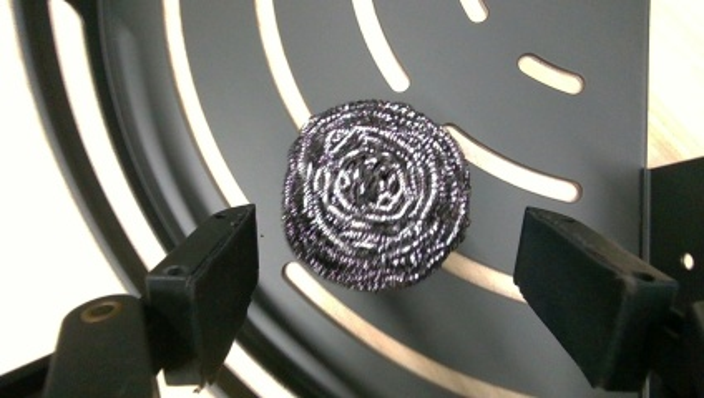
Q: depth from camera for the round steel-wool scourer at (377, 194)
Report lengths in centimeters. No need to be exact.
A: ~10 centimeters
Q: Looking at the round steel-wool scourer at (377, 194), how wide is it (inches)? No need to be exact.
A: ~2 inches
